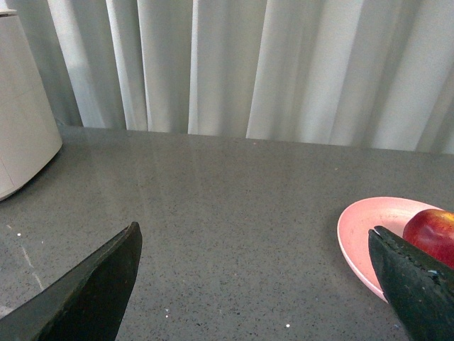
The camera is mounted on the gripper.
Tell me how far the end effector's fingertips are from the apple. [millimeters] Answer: 360mm
